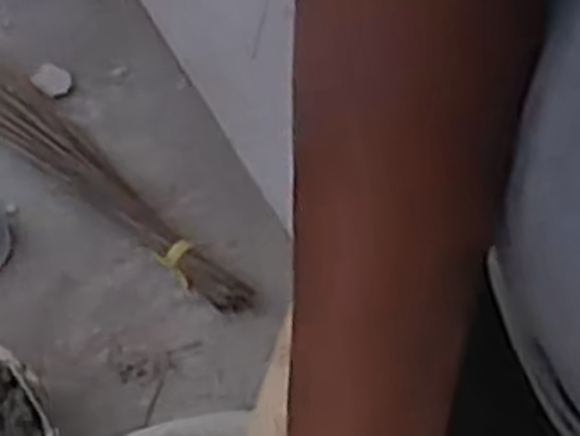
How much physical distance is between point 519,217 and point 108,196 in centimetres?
103.9

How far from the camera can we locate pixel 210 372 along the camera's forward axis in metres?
1.297

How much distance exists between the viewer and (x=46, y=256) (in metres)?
1.343

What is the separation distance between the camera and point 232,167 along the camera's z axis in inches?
56.32

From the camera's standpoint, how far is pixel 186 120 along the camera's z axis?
146.2 centimetres

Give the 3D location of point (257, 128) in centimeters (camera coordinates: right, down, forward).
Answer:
(-4.0, -10.5, 128.8)

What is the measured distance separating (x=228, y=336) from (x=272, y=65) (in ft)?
1.132

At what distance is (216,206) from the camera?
1400 millimetres

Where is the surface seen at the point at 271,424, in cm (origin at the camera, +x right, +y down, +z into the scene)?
(-1.1, 11.6, 61.0)

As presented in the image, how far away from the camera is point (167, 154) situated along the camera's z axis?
1.429m

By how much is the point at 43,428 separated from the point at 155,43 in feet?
2.062

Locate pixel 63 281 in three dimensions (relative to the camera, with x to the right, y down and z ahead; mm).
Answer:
(-283, 80, 1339)

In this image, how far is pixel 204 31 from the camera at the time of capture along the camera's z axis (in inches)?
52.72

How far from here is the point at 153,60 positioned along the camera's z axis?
1.502m

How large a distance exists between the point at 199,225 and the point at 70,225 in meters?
0.164

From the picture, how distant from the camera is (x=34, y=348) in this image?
1.301 metres
